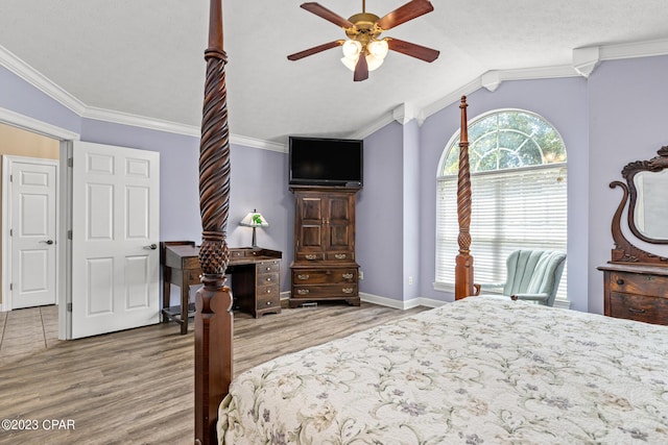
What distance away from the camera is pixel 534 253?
3.75 metres

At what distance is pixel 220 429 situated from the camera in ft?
4.04

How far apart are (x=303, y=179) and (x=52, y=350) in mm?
3225

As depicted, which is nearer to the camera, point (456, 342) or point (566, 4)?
point (456, 342)

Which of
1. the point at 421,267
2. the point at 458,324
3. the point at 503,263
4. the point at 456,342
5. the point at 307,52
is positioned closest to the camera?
the point at 456,342

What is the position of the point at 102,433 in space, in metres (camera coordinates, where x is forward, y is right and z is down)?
(2.05, -1.28, 1.17)

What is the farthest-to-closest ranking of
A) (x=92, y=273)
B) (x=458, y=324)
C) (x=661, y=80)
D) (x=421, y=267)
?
(x=421, y=267)
(x=92, y=273)
(x=661, y=80)
(x=458, y=324)

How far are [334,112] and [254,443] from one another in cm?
417

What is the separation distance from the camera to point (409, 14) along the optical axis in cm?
211

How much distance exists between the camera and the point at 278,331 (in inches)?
153

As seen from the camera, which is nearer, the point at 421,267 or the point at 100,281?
the point at 100,281

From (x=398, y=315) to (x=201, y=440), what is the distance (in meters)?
3.57

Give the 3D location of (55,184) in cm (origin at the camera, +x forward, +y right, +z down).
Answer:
(518, -389, -53)

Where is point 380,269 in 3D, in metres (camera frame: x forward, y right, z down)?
(5.22, 0.65, 0.66)

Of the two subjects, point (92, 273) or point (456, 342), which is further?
point (92, 273)

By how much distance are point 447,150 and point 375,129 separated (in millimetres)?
1050

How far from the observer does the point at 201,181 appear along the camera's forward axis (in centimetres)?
139

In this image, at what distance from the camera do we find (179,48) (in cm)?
303

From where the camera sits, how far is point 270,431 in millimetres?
1047

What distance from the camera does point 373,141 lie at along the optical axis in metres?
5.34

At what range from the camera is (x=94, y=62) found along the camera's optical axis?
9.99 ft

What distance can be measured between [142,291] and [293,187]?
2.21 meters

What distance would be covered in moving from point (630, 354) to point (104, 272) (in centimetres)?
414
